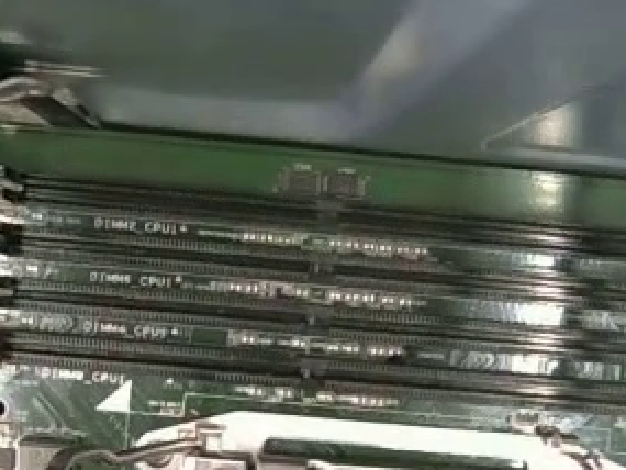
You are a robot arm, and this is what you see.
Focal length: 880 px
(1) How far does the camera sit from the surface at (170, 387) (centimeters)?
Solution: 16.9 centimeters
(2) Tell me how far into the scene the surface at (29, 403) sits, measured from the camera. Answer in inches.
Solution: 6.5 inches
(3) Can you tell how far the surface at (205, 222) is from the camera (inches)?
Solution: 6.7 inches
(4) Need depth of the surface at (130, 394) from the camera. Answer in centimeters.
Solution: 16.8 centimeters
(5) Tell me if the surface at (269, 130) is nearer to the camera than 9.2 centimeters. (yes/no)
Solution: No
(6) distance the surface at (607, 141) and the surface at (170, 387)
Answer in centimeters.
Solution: 9.2 centimeters
